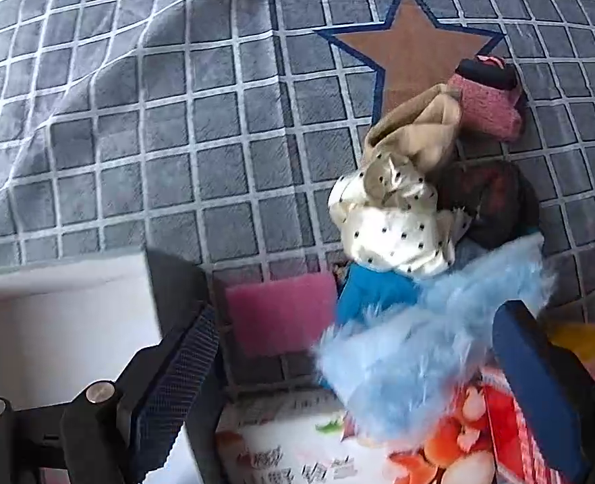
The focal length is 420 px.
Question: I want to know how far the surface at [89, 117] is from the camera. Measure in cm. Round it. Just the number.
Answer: 28

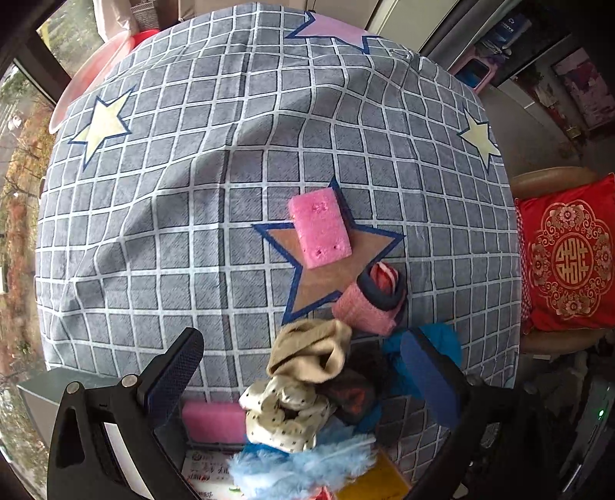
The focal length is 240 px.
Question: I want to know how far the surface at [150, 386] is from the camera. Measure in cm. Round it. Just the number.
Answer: 6

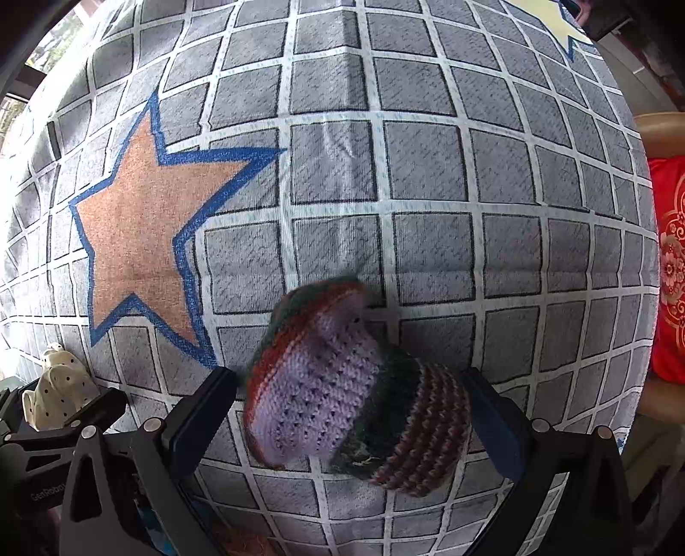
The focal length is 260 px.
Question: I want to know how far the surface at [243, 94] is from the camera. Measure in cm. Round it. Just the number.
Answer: 8

